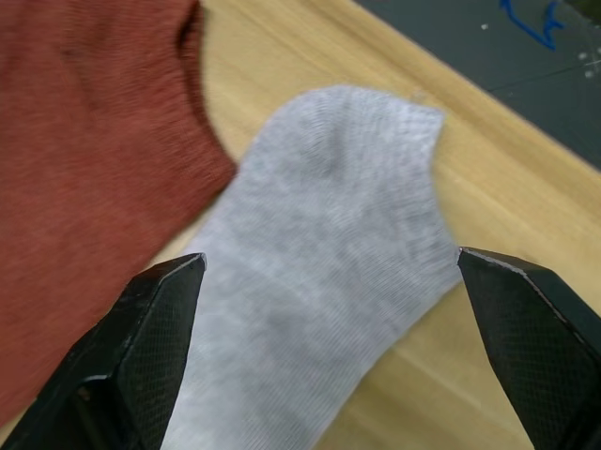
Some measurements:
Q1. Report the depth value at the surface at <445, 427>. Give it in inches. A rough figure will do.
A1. Around 7 inches.

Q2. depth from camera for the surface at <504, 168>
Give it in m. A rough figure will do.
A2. Around 0.18 meters.

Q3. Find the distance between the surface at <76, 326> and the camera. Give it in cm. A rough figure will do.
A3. Around 15 centimeters.

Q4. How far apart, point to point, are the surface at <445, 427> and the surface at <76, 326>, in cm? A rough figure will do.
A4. Around 17 centimeters.

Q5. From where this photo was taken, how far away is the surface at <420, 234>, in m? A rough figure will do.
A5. Around 0.16 meters.

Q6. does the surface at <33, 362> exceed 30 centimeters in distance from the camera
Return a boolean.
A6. False

